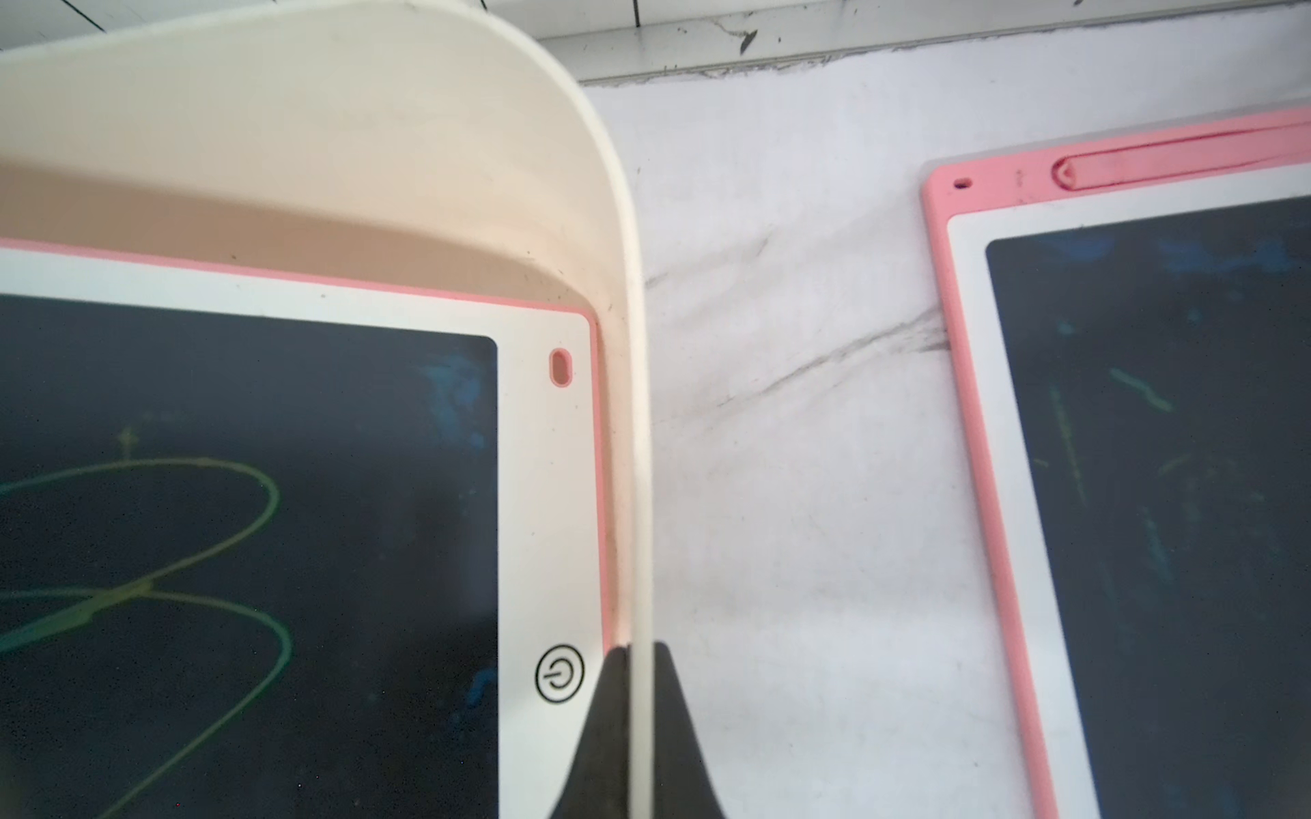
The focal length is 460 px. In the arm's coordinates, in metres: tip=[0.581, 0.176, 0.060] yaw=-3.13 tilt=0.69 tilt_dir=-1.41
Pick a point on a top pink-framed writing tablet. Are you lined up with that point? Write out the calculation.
Top pink-framed writing tablet: at (1122, 257)
Where the gripper would land, going straight down: (640, 670)
Gap right in the image ≈ 0.125 m
Gap up in the image ≈ 0.092 m
Image right, in the arm's axes = (cos(yaw), sin(yaw)) = (cos(-3.13), sin(-3.13)) = (-1.000, -0.012)
Image up, in the arm's axes = (-sin(yaw), cos(yaw)) = (0.012, -1.000)
Move = gap right * image right + gap up * image up = 0.125 * (-1.000, -0.012) + 0.092 * (0.012, -1.000) = (-0.124, -0.093) m
Goal = tip + move = (0.581, 0.176) + (-0.124, -0.093) = (0.457, 0.083) m
Length of the move = sqrt((-0.124)^2 + (-0.093)^2) = 0.155 m
Lined up (within 0.02 m)? 0.155 >= 0.02, so no
